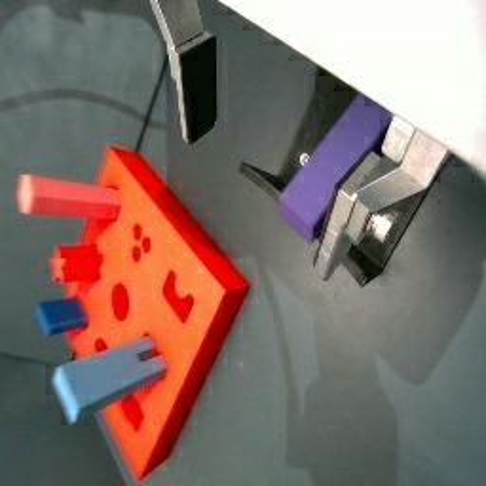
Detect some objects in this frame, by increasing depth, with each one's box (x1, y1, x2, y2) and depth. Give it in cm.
metal clamp: [150, 0, 216, 142]; 14.7 cm
purple block: [279, 95, 391, 243]; 23.3 cm
light blue block: [51, 338, 165, 423]; 26.8 cm
pink peg: [17, 175, 122, 220]; 29.4 cm
red shape sorting board: [68, 148, 249, 478]; 33.5 cm
dark blue block: [36, 298, 87, 336]; 39.3 cm

